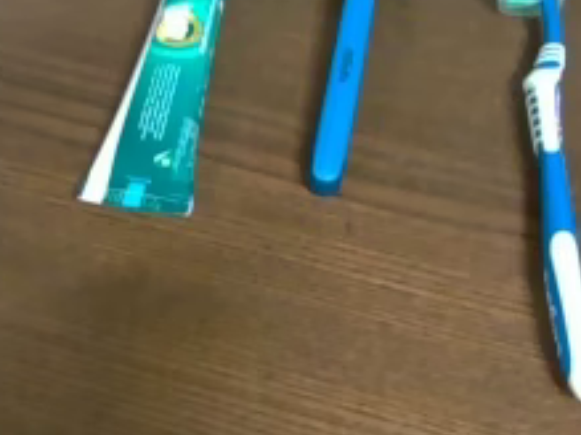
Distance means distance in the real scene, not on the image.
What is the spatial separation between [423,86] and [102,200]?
12.2cm

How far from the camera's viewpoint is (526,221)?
0.281 metres

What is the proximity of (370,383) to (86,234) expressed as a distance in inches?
3.63

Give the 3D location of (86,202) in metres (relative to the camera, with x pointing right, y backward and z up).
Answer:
(-0.064, -0.265, 0.005)

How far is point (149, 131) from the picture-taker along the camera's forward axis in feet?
0.881

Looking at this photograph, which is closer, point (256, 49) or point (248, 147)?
point (248, 147)

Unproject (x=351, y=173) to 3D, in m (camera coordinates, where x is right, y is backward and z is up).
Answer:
(0.019, -0.284, 0.015)

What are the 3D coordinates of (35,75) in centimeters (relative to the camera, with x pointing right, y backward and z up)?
(-9.0, -29.4, 5.0)

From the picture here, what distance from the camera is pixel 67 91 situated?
0.291 metres

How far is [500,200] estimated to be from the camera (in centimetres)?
28.5

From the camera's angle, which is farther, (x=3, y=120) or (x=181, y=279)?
(x=3, y=120)

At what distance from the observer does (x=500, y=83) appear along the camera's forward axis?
1.033 feet

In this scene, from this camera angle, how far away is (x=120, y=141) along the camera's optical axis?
0.268 m

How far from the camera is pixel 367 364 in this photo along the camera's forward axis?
24.7 centimetres

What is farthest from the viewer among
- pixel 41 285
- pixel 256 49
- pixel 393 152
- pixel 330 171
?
pixel 256 49

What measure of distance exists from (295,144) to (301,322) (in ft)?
0.213

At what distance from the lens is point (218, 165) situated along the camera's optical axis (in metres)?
0.280

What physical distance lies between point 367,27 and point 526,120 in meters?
0.062

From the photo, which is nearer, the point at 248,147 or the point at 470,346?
the point at 470,346

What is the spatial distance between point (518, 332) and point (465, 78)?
99 mm

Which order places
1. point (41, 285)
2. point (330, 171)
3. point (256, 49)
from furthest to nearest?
point (256, 49), point (330, 171), point (41, 285)

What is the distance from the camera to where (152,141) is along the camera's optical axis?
267 millimetres
